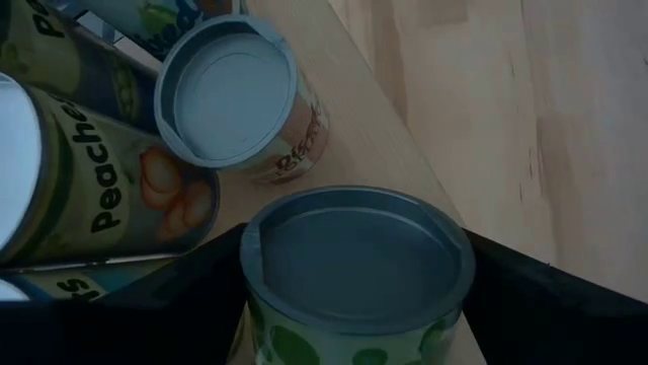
- Estimate the true distance between the point at (590,261) and the point at (620,140). Roughly is fine.
- 4 in
- Not the pixel distance, the real one: how far is the point at (548,207) from the point at (314,236)? Roughly is fine.
- 10 in
- Quick one: how much further out is the point at (548,207) than the point at (244,77)? Roughly is fine.
- 6 in
